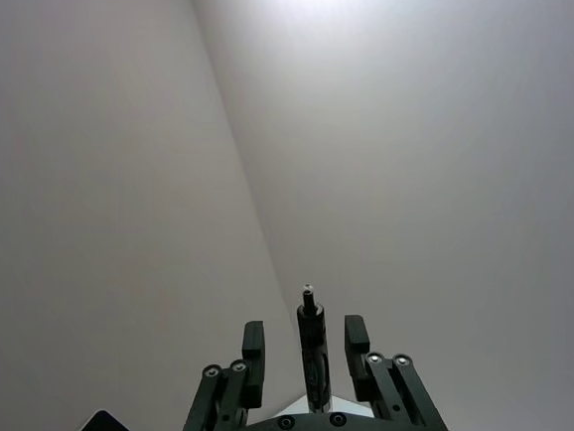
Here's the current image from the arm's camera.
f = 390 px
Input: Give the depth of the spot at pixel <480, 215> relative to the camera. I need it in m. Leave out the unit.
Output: 0.540
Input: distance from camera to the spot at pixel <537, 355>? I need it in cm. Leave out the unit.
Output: 53.3
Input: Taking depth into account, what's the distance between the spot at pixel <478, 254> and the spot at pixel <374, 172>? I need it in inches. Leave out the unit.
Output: 8.0
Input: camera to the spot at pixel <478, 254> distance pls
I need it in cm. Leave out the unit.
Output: 56.0
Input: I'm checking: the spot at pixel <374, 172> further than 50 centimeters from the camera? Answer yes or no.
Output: Yes
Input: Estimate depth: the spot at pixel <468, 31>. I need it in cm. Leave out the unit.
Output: 48.6
